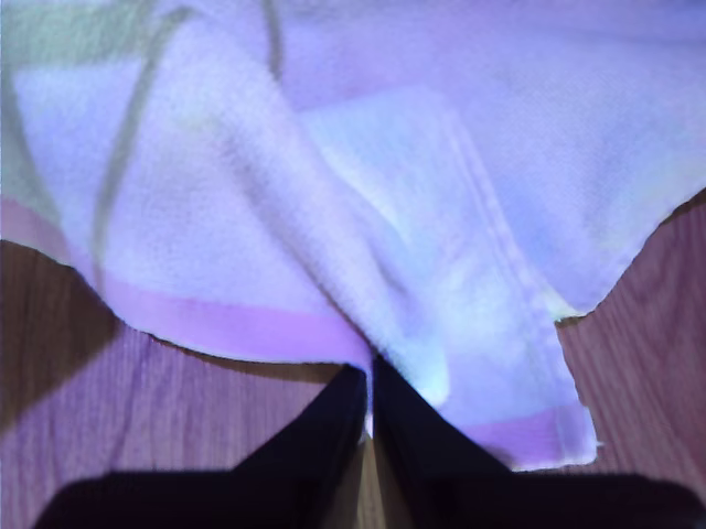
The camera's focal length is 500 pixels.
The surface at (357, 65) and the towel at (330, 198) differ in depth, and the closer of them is the towel at (330, 198).
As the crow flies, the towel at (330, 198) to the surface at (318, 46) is 6.1 cm.
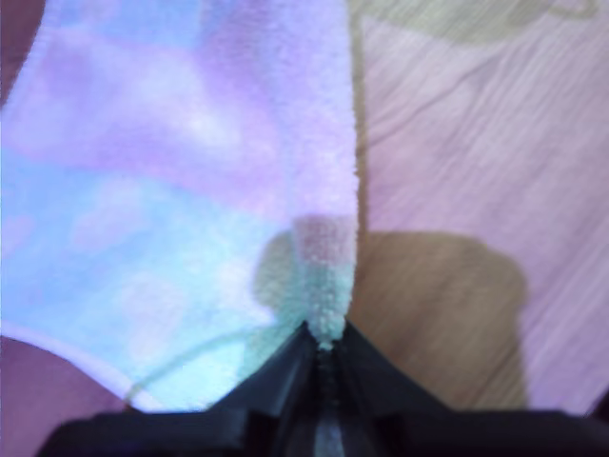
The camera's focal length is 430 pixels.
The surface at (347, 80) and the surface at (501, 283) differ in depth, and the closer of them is the surface at (501, 283).
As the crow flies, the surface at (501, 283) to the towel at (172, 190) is 13.3 cm.
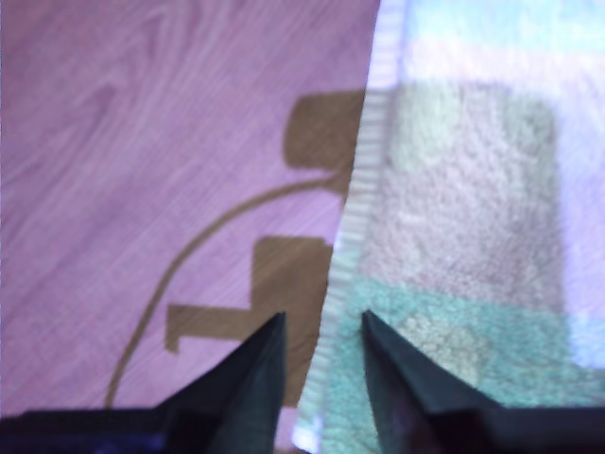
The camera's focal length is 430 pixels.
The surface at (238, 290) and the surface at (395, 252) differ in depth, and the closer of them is the surface at (395, 252).
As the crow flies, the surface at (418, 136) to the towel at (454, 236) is 3.5 cm.
